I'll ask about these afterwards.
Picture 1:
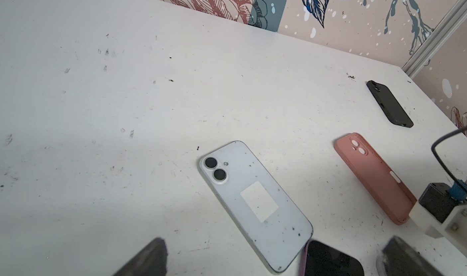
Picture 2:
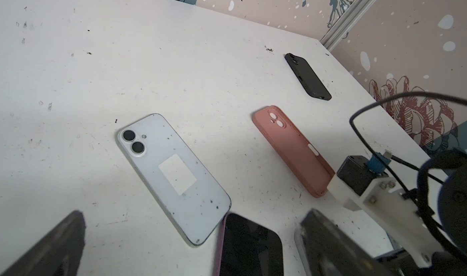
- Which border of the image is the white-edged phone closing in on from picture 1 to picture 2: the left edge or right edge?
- left edge
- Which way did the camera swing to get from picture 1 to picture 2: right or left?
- right
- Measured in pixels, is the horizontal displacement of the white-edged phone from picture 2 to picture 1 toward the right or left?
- right
